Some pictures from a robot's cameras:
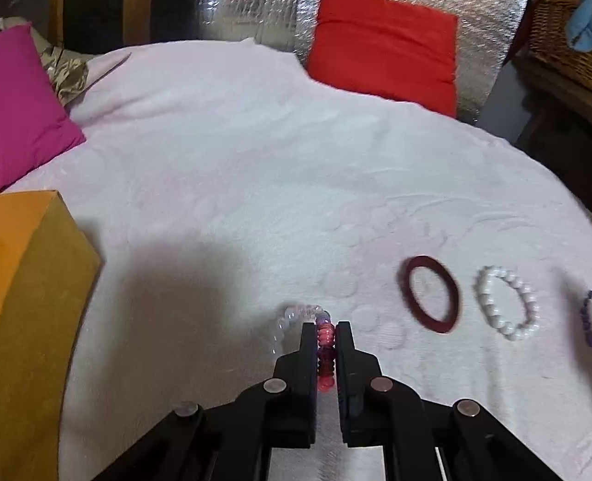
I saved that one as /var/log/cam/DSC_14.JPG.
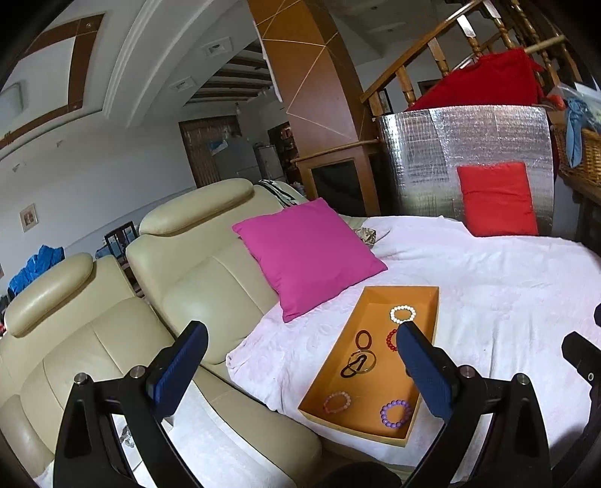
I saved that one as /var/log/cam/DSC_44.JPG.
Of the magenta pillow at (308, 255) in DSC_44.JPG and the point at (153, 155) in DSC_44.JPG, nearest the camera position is the magenta pillow at (308, 255) in DSC_44.JPG.
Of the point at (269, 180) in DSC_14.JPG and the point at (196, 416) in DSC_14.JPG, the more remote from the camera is the point at (269, 180) in DSC_14.JPG.
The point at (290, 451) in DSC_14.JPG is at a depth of eleven centimetres.
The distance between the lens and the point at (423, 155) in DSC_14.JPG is thirty-one centimetres.
